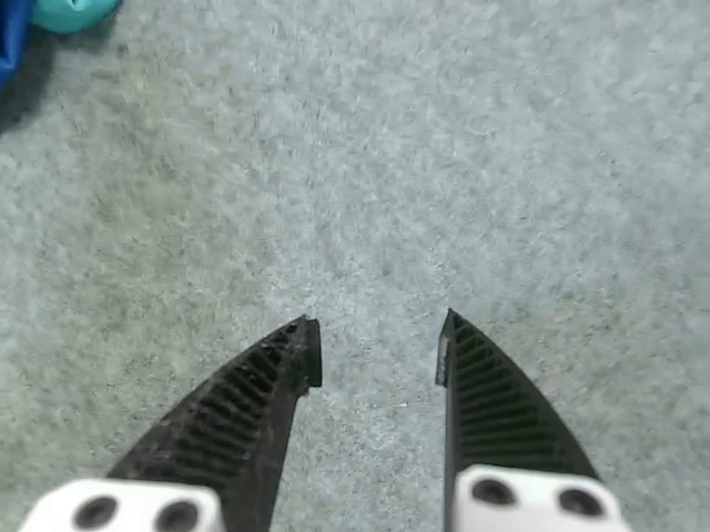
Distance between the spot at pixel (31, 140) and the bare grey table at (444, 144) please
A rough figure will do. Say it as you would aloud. seven inches
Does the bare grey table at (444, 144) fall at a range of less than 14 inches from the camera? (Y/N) Y
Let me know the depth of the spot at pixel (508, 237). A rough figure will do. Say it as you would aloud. nine inches
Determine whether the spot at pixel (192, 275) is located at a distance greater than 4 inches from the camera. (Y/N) Y
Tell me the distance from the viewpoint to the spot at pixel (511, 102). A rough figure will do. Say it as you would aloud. nine inches
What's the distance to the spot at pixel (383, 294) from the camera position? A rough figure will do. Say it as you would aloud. nine inches
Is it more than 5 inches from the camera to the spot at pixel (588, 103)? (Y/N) Y
